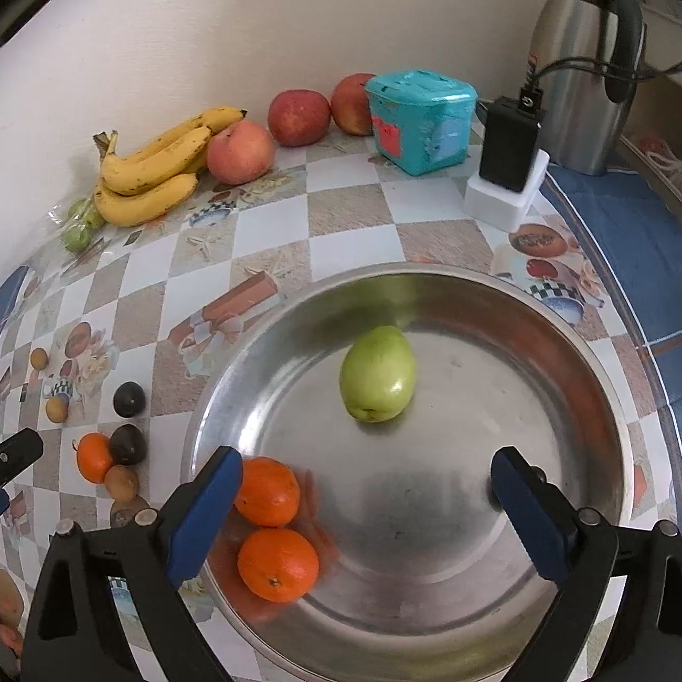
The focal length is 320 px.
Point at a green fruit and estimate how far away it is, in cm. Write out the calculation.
Location: (379, 368)
Endpoints: (364, 334), (392, 418)
Span in pixels = √((392 − 364)² + (418 − 334)²) = 89 px
Physical span ≈ 4.5 cm
Depth = focal length × physical span ÷ span in pixels = 320 × 4.5 ÷ 89 = 16.2 cm
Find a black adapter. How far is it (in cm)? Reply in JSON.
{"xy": [513, 121], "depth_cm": 14.8}
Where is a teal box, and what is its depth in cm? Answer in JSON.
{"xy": [423, 112], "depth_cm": 19.3}
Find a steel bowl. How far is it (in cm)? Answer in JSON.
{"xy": [428, 588], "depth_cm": 13.5}
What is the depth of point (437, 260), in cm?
21.3
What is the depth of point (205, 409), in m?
0.154
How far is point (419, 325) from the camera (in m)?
0.188
